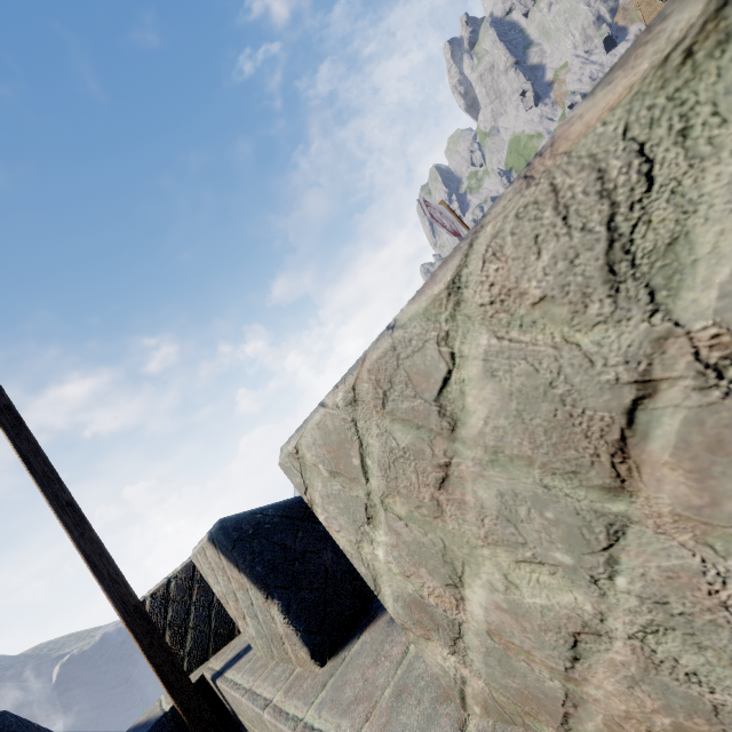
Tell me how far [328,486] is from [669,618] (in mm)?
780

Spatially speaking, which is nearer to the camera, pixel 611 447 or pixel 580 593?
pixel 611 447

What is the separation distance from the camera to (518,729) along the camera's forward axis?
3.15 ft

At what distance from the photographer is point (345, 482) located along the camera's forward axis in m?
1.02

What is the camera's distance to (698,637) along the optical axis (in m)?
0.56

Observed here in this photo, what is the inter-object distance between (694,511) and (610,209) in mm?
412

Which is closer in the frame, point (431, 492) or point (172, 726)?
point (431, 492)

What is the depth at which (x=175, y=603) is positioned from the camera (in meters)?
4.08

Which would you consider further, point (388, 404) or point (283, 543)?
point (283, 543)

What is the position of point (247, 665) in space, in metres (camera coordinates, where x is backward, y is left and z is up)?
(-2.93, 0.95, -2.40)

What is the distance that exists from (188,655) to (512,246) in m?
5.31

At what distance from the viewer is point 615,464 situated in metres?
0.53

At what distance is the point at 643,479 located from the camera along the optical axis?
1.68 ft

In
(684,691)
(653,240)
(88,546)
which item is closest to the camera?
(653,240)

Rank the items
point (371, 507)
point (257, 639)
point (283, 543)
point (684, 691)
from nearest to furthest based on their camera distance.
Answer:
point (684, 691) < point (371, 507) < point (283, 543) < point (257, 639)

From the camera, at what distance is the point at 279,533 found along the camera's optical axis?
2234 millimetres

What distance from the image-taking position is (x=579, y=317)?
1.58 feet

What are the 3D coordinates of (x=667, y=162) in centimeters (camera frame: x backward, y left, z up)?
(-37, -31, 21)

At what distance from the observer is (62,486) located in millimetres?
3523

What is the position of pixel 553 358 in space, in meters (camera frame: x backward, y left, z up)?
(-0.52, -0.27, 0.01)

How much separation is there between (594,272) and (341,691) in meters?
2.07

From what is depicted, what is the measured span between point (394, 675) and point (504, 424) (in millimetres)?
1492
